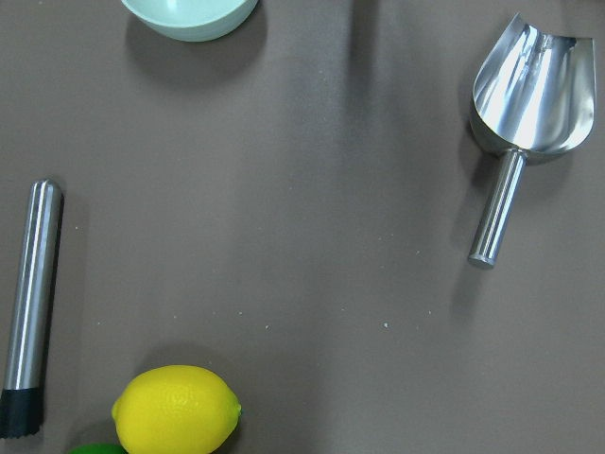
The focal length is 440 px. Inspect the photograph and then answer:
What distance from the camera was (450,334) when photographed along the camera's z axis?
1.152 ft

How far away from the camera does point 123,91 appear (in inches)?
15.95

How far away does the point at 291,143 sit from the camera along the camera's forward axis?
0.387 m

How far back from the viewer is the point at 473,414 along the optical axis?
339 mm

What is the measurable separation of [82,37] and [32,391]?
320 mm

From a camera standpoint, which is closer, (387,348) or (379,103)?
(387,348)

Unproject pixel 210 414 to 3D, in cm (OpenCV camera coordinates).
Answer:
(-6.4, 13.0, 30.1)

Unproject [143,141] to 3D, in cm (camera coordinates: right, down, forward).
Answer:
(-14.5, -7.6, 39.5)

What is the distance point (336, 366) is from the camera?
1.152 ft

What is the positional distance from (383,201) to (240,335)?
16.4 centimetres

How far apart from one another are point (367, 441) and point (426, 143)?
0.250 meters

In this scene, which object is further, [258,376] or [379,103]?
[379,103]

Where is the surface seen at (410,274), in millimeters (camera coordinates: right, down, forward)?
(88, 41, 361)

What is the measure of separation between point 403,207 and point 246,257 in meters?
0.140

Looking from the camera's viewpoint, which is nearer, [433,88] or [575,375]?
[575,375]

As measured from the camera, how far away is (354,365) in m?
0.350

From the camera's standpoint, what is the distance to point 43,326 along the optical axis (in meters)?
0.357

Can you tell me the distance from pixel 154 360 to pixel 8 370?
112 mm

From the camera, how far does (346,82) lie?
1.297ft

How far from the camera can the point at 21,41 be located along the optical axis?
1.381 ft

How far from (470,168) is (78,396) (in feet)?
1.239
